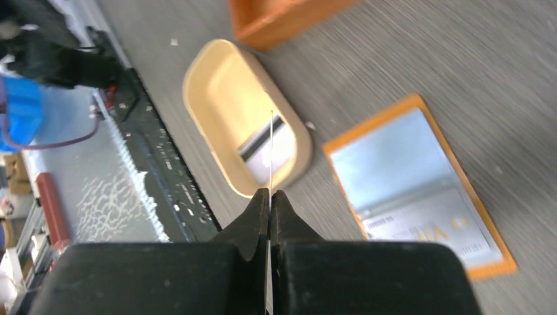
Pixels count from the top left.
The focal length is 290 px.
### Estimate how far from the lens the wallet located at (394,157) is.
0.253 meters

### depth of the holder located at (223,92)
0.377 meters

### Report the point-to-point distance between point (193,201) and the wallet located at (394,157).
0.295 meters

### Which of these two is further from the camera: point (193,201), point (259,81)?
point (193,201)

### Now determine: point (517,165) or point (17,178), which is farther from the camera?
point (17,178)

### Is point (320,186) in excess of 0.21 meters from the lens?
yes

